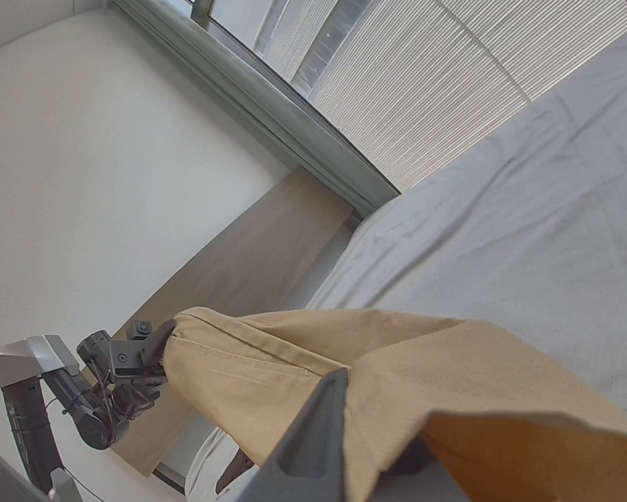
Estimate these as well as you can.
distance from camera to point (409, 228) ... 825 mm
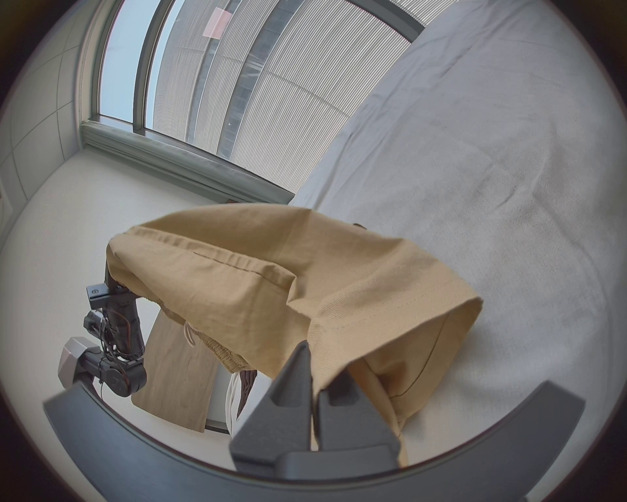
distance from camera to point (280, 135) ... 1032 mm
